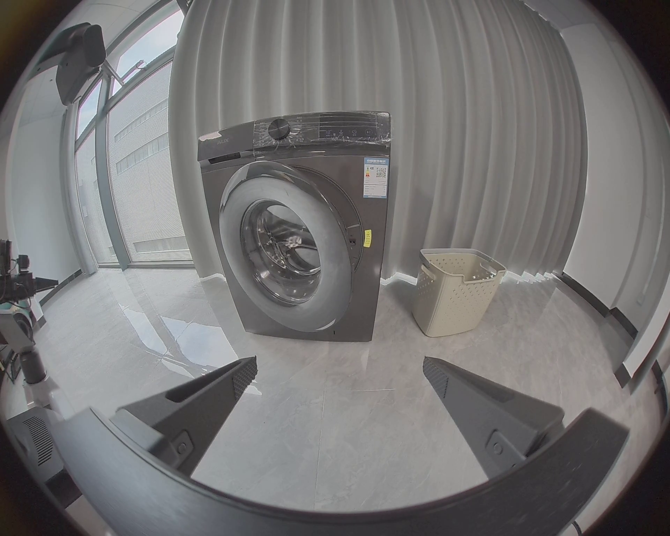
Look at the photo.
> Can you tell how far the laundry basket near (456, 293) is from the camera? I need it in meters. Tell me briefly.
From where the picture was taken, the laundry basket near (456, 293) is about 0.623 m away.
> Can you tell how far the washing machine near (371, 280) is from the camera? I need it in meters. Tell me briefly.
From where the picture was taken, the washing machine near (371, 280) is about 0.593 m away.
> Can you tell how far point (325, 136) is from the camera? I need it in meters. Tell me briefly.
From where the picture was taken, point (325, 136) is about 0.398 m away.
> Can you tell how far point (358, 117) is from the camera? I need it in meters. Tell me briefly.
From where the picture was taken, point (358, 117) is about 0.376 m away.
